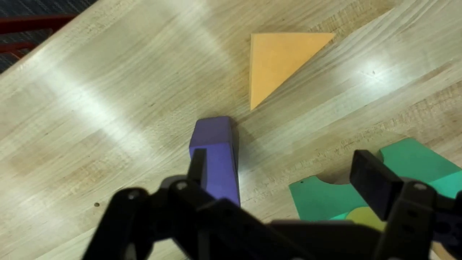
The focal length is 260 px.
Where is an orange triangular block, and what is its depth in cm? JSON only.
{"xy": [281, 51], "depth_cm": 24.2}
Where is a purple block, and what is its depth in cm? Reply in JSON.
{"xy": [212, 138], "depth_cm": 24.4}
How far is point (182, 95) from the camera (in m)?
0.297
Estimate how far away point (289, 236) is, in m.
0.088
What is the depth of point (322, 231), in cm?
9.0
